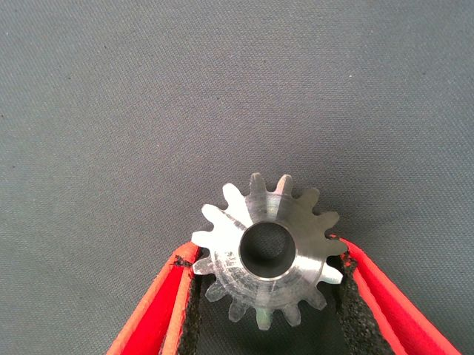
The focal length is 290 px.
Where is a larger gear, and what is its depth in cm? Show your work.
Position in the image: (274, 286)
Edge pixels: (209, 254), (346, 247)
Size in pixels = √((346 - 209)² + (254 - 247)²) = 137 px
Physical size ≈ 3.7 cm
Depth = focal length · physical size / size in pixels = 290 · 3.7 / 137 = 7.8 cm
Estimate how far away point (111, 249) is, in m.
0.10
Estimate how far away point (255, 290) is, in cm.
7.4
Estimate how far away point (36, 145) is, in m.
0.10
